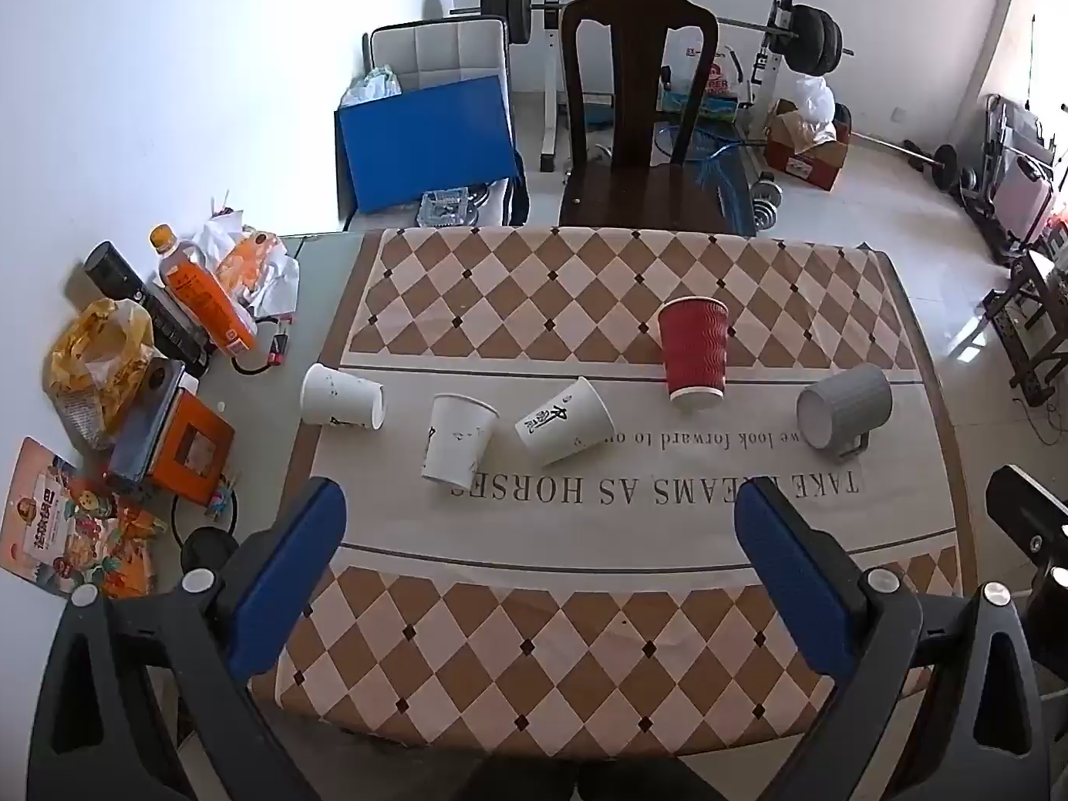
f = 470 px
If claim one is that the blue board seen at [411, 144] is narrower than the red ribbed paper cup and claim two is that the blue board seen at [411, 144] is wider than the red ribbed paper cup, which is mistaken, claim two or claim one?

claim one

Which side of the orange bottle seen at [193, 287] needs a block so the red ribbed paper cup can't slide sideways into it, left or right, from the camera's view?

right

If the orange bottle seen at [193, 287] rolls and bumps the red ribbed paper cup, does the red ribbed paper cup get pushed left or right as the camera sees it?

right

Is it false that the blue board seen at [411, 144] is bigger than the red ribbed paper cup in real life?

no

